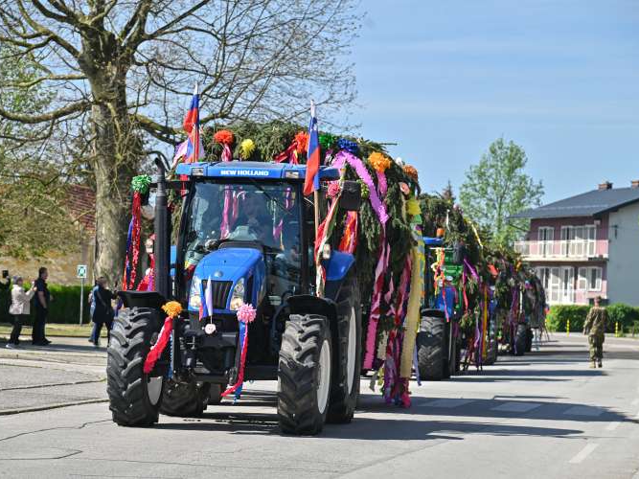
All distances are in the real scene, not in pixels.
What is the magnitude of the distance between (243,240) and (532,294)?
3157 centimetres

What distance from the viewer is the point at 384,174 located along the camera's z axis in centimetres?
1695

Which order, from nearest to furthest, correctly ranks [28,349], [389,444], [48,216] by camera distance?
[389,444]
[28,349]
[48,216]

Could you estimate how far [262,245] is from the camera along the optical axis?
1279 centimetres

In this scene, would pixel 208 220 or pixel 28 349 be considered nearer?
pixel 208 220

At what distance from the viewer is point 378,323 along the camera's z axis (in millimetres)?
16387

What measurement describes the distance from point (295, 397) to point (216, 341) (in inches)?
39.3

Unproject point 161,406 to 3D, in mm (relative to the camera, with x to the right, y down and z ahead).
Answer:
(-1782, 1884, 13564)

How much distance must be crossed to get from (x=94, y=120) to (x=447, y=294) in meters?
9.19

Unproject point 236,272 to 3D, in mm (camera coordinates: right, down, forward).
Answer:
(-834, 331, 12036)

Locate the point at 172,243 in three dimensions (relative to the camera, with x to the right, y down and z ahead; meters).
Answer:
(-1.74, 0.05, 14.28)

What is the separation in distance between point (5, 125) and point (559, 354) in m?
20.8

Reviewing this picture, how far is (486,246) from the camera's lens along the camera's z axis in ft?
114

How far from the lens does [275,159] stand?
16456mm

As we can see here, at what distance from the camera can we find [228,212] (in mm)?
13013

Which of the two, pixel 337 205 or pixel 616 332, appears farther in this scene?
pixel 616 332

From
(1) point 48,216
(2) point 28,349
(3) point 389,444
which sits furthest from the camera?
(1) point 48,216

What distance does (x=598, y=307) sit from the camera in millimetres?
31744

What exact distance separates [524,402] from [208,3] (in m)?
14.4

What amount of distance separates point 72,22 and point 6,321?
891 inches

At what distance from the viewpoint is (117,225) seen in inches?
1108

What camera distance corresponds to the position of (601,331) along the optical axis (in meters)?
31.8

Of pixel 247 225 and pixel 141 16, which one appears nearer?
pixel 247 225
